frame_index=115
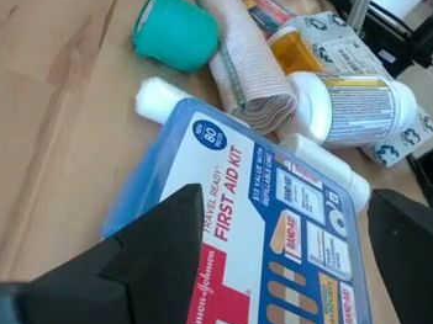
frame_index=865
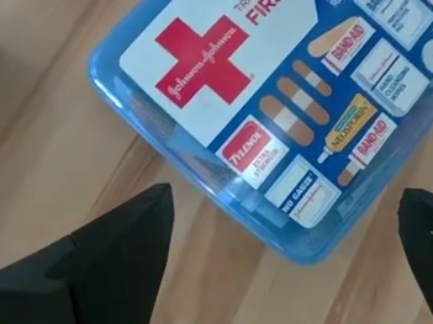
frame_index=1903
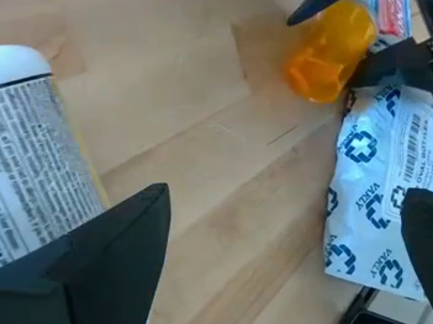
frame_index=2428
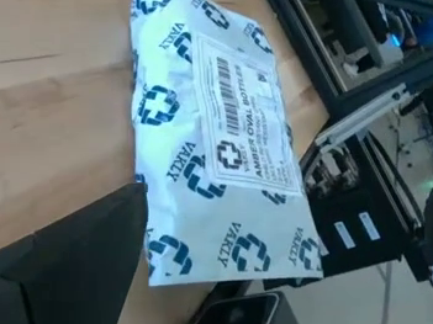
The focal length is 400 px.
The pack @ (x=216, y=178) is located 11 centimetres from the end effector's fingertips.
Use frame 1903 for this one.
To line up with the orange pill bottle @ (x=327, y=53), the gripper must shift right.
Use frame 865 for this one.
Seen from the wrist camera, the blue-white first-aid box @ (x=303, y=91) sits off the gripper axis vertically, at 1 centimetre up.
